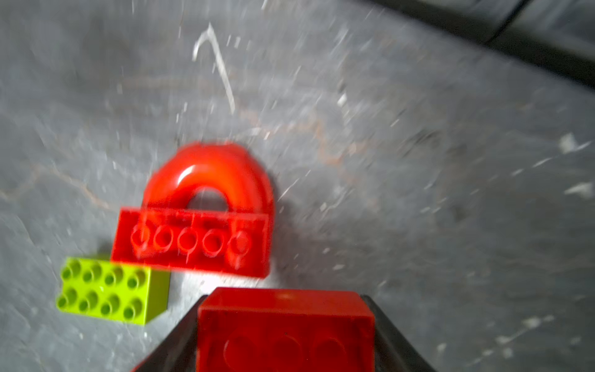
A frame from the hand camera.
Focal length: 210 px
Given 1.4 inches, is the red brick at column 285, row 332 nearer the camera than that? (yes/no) no
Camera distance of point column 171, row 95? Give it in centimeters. 16.1 centimeters
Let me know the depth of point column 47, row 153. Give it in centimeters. 17.4 centimeters
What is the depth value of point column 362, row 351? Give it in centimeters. 7.1 centimeters
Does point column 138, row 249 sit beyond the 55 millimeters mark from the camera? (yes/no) yes
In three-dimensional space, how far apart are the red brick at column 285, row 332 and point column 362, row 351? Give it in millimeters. 27 millimeters
